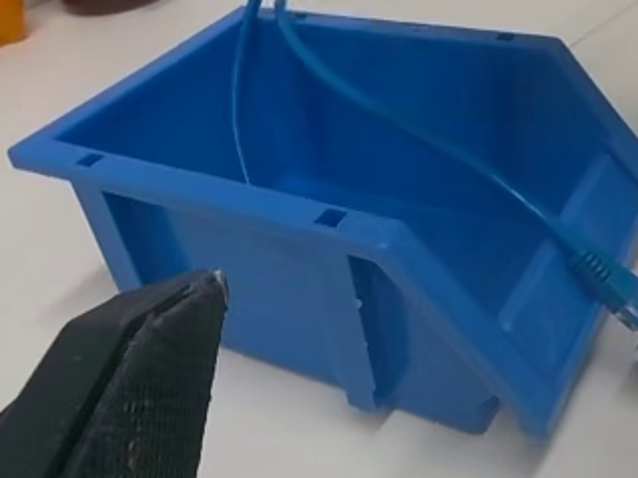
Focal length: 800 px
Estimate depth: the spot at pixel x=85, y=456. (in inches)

2.7

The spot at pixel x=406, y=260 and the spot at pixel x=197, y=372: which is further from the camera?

spot at pixel x=406, y=260

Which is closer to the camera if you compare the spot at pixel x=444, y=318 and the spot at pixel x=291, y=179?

spot at pixel x=444, y=318

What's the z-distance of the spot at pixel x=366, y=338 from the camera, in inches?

8.5

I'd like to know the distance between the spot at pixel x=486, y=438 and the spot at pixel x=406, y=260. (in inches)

3.2

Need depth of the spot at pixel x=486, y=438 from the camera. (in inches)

9.2

